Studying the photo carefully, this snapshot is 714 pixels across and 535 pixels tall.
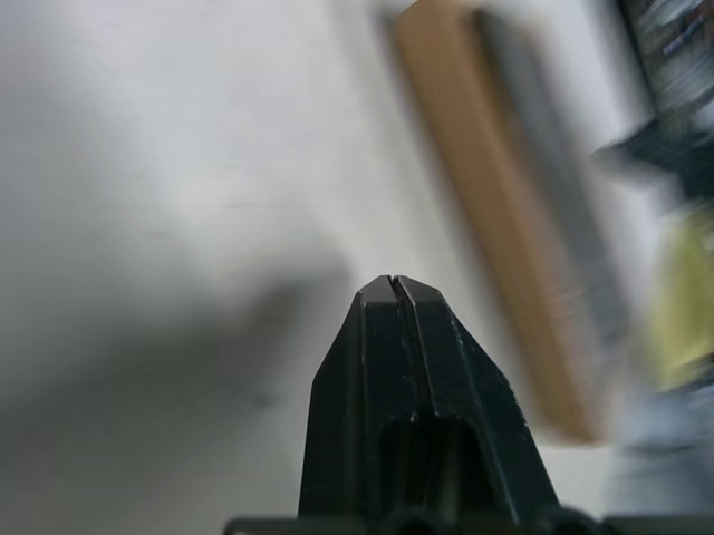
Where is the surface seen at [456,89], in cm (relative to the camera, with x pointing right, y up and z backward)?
(3.4, 6.1, -14.9)

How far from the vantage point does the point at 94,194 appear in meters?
0.077

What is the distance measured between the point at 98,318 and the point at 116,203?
0.069 feet

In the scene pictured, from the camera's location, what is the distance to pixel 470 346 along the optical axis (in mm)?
72

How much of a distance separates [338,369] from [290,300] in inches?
1.39

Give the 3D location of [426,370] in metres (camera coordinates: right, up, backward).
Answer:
(0.010, -0.015, -0.064)

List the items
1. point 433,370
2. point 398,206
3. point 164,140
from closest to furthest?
point 433,370, point 164,140, point 398,206

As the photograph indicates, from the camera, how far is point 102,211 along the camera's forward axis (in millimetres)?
77

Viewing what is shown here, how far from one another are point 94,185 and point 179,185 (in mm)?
15

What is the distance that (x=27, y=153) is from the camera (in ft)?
0.233

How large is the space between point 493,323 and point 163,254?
12.3cm

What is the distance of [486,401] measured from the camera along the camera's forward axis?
0.205 feet

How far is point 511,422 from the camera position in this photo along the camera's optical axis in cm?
6.1

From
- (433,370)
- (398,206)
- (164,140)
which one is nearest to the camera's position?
(433,370)

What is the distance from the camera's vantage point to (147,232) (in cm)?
8.2

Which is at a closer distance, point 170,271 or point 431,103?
point 170,271

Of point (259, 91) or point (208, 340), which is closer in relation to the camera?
point (208, 340)

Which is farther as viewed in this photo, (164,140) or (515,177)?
(515,177)

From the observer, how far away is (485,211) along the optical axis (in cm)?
15.9

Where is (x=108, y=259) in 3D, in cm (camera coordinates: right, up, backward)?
(-4.3, 0.2, -7.6)

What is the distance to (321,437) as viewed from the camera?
60mm

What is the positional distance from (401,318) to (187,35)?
78 mm

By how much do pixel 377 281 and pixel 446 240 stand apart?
0.075 m
